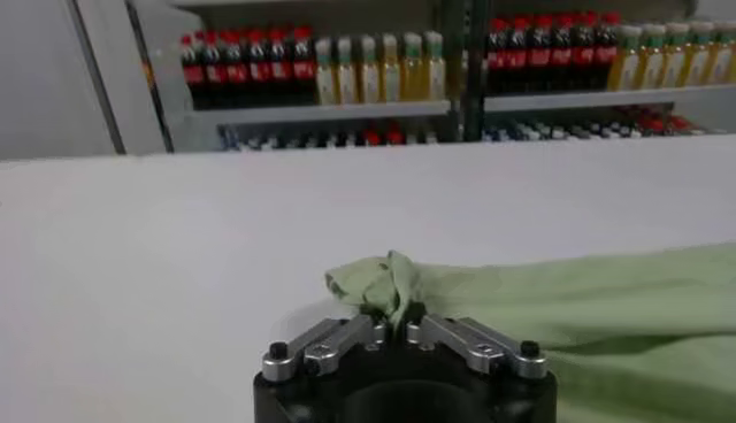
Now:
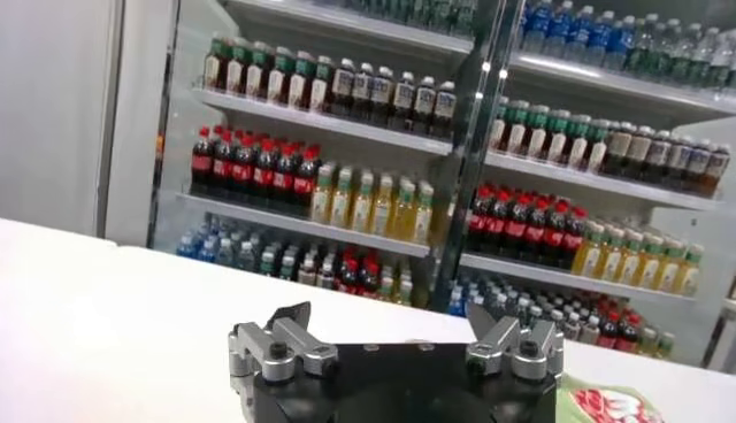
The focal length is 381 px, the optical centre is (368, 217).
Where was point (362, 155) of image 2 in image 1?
[358, 22]
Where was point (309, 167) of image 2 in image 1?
[305, 47]
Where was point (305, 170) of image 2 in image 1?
[301, 52]
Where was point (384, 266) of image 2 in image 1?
[408, 134]
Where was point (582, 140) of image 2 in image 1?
out of view
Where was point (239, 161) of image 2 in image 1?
[231, 61]
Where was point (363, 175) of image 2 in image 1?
[363, 40]
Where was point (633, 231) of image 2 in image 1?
[676, 24]
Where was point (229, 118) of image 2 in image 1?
[206, 20]
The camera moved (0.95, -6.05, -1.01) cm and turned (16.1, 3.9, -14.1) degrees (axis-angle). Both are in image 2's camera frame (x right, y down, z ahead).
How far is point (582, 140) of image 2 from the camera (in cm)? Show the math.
Match in image 1: out of view, so can't triangulate
Depth ≈ 130.7 cm
